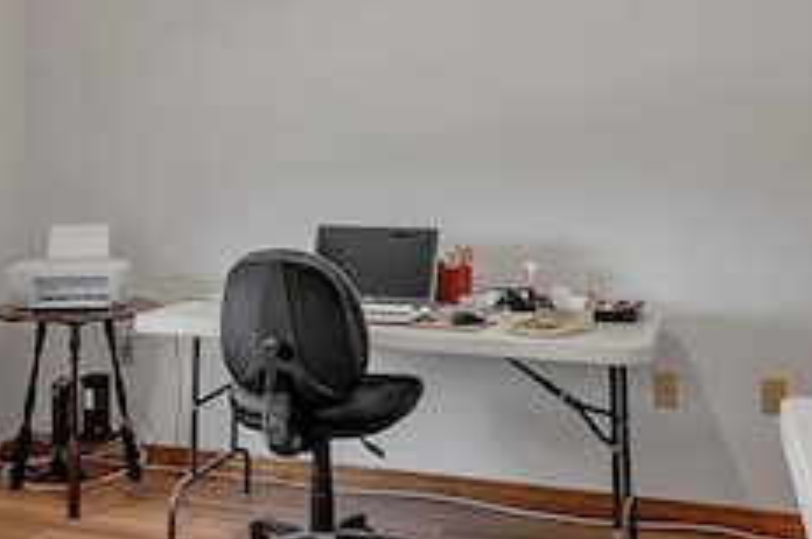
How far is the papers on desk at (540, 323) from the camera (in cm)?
272.3
